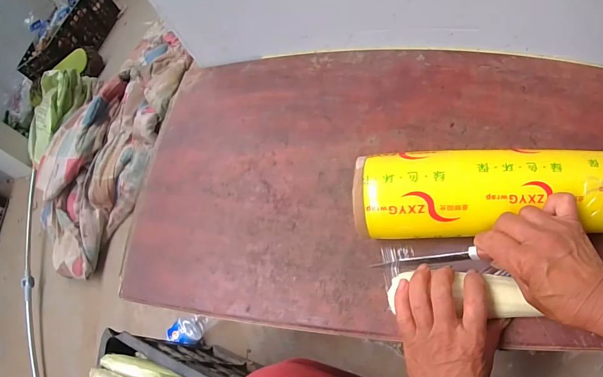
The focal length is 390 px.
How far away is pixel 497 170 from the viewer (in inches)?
12.40

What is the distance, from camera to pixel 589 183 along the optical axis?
0.909ft

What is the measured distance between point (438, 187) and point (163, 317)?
725mm

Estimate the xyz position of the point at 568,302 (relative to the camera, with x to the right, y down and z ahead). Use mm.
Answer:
(194, 80, 225)

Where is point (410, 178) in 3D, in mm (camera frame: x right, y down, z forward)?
(99, -10, 344)

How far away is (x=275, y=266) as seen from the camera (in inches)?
17.81

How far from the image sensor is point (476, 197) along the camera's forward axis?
318mm

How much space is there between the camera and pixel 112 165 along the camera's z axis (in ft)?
3.144

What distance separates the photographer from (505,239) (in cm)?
27.3

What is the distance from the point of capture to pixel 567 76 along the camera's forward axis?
1.379 feet

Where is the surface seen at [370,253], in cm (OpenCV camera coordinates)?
(7.6, 7.1, 41.3)

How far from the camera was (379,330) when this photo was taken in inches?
14.91

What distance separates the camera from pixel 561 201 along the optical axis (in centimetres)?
27.0
